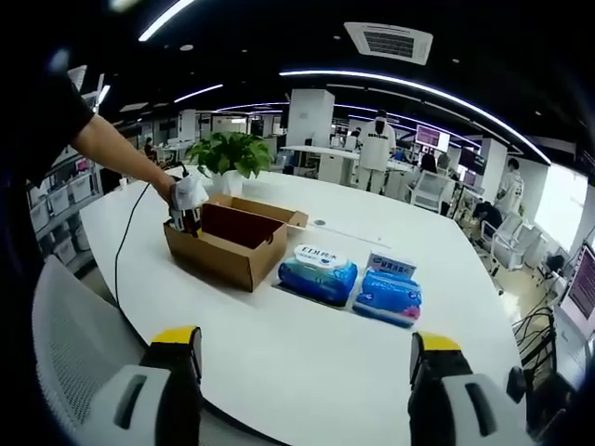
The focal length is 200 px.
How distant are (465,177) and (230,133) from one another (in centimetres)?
385.7

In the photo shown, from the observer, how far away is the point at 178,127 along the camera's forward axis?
468.5 cm

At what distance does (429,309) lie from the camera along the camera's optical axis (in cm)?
36.0

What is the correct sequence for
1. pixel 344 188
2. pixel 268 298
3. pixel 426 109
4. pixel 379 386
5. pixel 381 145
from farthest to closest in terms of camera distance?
1. pixel 426 109
2. pixel 381 145
3. pixel 344 188
4. pixel 268 298
5. pixel 379 386

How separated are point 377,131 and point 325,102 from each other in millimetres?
3503

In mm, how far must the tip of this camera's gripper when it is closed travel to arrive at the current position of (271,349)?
198

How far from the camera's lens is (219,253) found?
1.169ft

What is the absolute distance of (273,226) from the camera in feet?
1.532

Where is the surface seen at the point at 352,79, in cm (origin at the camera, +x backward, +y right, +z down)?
(-362.3, 118.7, -409.8)

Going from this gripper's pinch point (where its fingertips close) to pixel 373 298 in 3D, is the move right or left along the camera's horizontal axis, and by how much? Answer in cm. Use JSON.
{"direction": "right", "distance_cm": 11.3}

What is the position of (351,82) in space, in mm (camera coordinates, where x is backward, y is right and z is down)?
(-3814, 1208, -4182)

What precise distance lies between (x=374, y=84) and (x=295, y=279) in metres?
5.550

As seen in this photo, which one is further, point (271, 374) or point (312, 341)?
point (312, 341)

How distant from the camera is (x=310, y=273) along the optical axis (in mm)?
367

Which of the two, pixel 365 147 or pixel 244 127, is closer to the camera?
pixel 365 147

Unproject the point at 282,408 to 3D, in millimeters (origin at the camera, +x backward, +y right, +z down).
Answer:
(-190, -32, 224)

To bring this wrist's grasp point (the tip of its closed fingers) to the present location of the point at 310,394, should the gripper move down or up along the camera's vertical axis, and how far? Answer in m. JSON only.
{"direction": "down", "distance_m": 0.160}

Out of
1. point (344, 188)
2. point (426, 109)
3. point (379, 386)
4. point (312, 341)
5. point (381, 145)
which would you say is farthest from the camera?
point (426, 109)

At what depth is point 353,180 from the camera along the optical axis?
12.164ft

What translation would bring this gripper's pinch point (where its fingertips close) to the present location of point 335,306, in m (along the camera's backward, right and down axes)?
(-0.238, 0.046, 0.073)

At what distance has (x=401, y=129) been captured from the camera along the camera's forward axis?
490.4 cm

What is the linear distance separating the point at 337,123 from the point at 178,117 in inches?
208.79

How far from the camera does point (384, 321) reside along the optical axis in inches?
13.31

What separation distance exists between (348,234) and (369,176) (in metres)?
2.471

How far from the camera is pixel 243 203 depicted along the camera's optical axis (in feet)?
2.164

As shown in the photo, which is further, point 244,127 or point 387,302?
point 244,127

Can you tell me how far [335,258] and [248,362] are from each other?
0.249m
